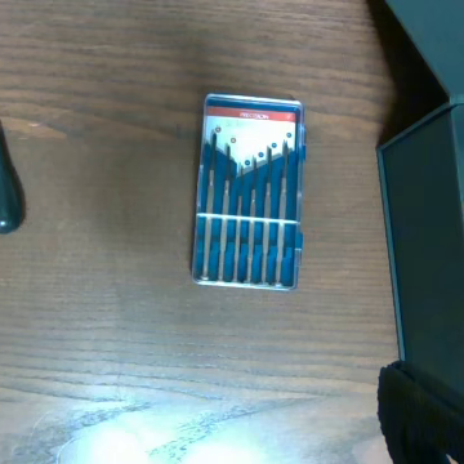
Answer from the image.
> From the fingertips, how far forward (along the gripper axis) is the bit case near 251,150?
22.0 centimeters.
> Would the gripper have to move left or right to meet the bit case near 251,150?
Right.
